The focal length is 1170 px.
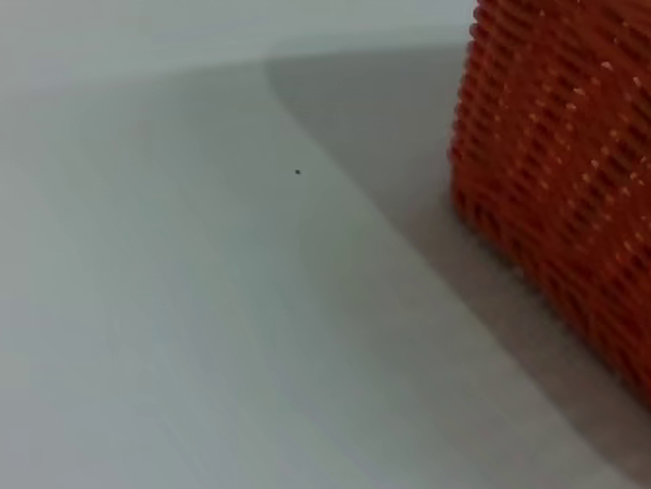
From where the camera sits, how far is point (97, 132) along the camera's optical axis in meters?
0.318

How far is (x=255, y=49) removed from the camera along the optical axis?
39.2cm

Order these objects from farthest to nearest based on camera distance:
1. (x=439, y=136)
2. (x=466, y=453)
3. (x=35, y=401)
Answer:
(x=439, y=136)
(x=466, y=453)
(x=35, y=401)

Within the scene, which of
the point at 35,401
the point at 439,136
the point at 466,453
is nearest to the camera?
the point at 35,401

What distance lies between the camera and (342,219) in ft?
1.114

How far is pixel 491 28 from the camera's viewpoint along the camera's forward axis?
0.331m

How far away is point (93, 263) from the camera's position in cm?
27.8

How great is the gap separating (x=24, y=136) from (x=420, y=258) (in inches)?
4.64

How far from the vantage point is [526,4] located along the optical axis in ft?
1.033

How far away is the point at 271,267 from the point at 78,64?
87mm

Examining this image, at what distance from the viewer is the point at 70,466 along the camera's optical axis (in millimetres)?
232

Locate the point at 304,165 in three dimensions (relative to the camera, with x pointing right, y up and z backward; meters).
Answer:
(-0.006, 0.024, -0.352)

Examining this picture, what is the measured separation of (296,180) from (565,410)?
0.325 feet

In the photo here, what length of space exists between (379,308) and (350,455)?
5.6 centimetres

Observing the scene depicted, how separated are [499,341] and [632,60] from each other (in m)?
0.086

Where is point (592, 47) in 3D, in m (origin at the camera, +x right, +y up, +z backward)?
(0.067, 0.050, -0.300)

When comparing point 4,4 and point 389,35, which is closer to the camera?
point 4,4

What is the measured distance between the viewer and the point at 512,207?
0.346 m

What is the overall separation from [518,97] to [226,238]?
0.090 m

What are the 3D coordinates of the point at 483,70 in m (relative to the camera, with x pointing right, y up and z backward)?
(0.045, 0.050, -0.338)

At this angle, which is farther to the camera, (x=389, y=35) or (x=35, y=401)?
(x=389, y=35)

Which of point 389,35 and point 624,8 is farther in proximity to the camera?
point 389,35

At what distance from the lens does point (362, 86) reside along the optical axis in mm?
405
